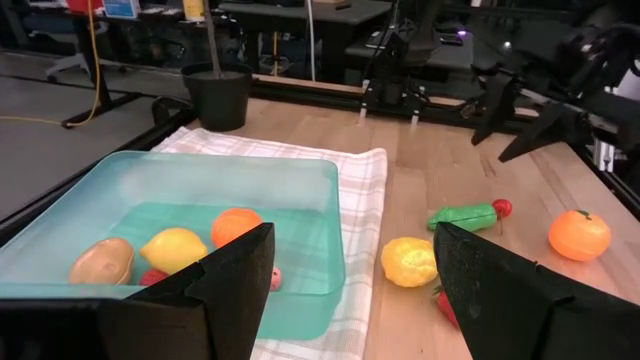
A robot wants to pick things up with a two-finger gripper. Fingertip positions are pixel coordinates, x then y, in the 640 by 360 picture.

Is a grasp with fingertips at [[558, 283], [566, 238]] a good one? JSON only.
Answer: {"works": false, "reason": "finger_hits_object"}

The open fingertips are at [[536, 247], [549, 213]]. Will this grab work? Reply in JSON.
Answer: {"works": false, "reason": "slips"}

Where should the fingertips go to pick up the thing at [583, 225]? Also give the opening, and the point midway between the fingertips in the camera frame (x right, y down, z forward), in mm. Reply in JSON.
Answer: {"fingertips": [[539, 232], [611, 248]], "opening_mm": 72, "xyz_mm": [282, 64, 359]}

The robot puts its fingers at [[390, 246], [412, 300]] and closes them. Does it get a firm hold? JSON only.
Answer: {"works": true}

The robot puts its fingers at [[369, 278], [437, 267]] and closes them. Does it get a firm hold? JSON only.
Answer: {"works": true}

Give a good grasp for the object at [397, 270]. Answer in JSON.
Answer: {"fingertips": [[369, 259], [442, 285]]}

